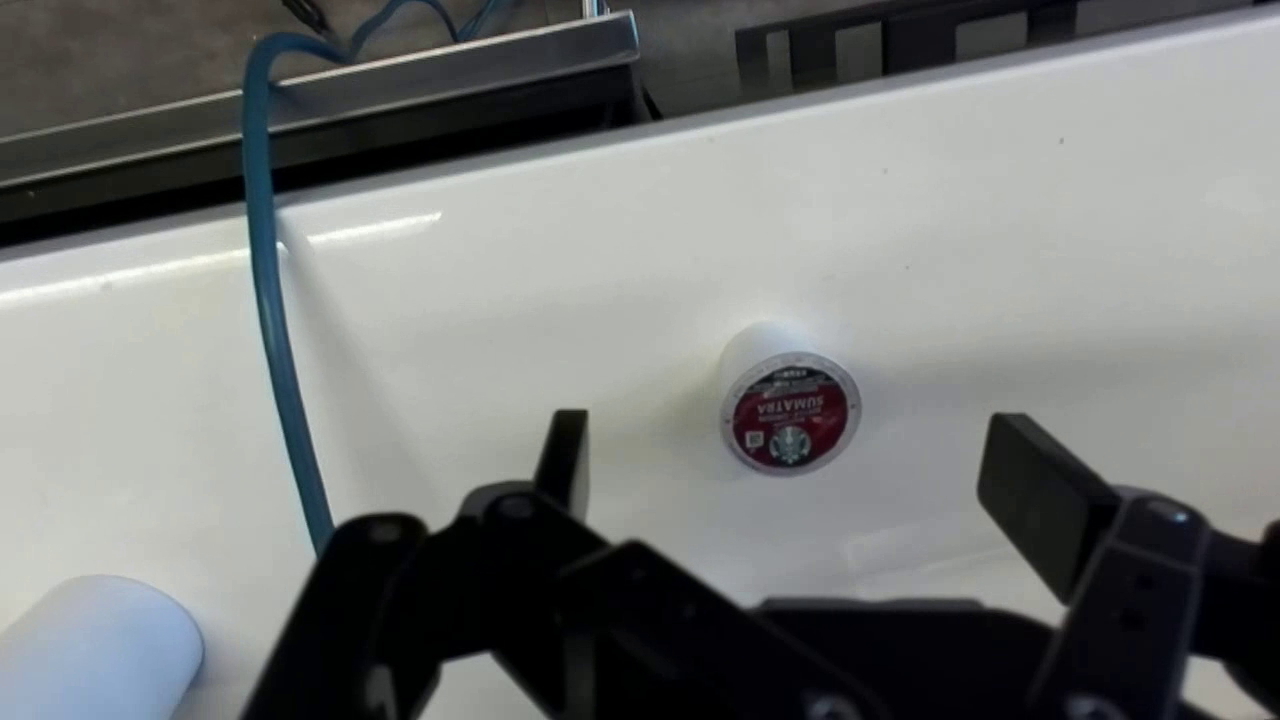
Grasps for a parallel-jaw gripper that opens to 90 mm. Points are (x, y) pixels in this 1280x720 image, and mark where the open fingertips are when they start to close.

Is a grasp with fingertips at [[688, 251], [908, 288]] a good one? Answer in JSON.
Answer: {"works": false, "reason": "misses"}

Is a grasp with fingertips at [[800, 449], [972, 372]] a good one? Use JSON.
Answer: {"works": false, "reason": "finger_hits_object"}

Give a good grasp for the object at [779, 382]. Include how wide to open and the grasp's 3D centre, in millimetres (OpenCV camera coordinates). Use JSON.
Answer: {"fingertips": [[690, 418], [863, 345]], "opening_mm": 73, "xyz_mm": [52, 8, 288]}

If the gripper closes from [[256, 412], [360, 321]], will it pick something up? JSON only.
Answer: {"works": true}

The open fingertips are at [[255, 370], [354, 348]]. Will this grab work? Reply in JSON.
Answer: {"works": true}

